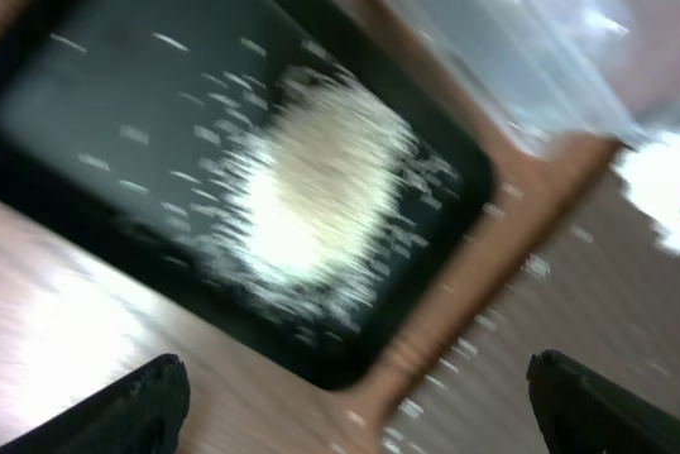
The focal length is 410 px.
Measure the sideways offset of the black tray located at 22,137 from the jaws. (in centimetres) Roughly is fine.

left 18

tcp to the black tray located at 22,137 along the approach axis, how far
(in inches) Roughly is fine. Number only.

6

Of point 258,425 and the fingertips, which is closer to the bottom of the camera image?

point 258,425

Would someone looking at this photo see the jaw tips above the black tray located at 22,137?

no

